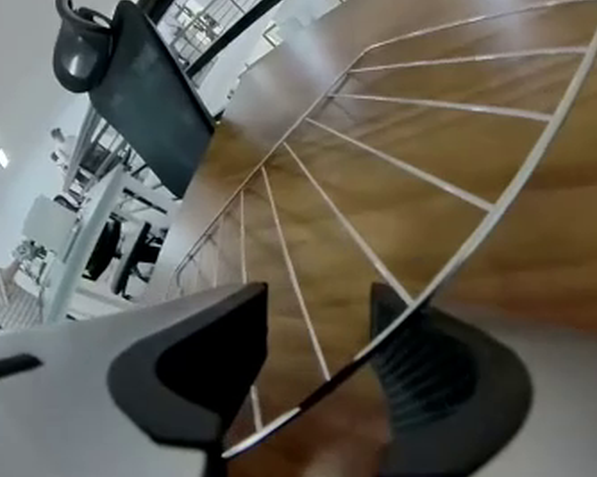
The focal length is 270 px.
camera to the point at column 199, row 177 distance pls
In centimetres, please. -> Roughly 36.3 centimetres
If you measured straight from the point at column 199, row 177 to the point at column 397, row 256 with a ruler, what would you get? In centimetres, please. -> Roughly 31.3 centimetres
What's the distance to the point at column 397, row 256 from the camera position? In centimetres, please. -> Roughly 13.0 centimetres
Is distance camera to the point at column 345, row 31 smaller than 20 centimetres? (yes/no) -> No
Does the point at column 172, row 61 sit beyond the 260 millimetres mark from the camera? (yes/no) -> Yes
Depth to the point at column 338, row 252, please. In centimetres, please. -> Roughly 15.5 centimetres
